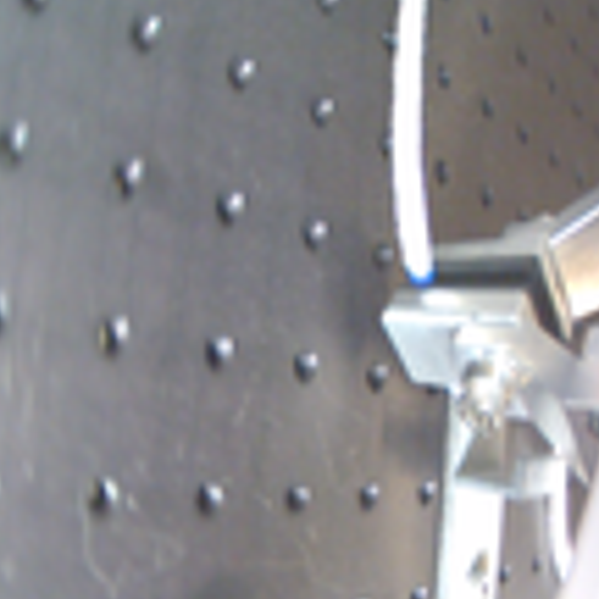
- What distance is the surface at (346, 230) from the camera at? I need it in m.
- 0.155 meters
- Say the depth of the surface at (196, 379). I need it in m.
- 0.127 meters
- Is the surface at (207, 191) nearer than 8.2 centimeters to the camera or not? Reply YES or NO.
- NO
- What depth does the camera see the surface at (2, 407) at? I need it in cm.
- 10.1 centimeters
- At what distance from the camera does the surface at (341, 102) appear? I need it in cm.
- 15.5 centimeters
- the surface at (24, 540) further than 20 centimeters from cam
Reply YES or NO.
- NO
